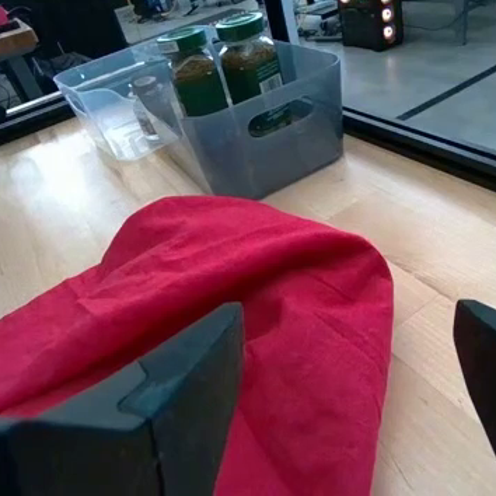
How far ahead of the fingertips, along the gripper's axis, is the red cloth at (257, 300)? A rough figure will do.
98 millimetres
left or right of the gripper, the red cloth at (257, 300)?
left
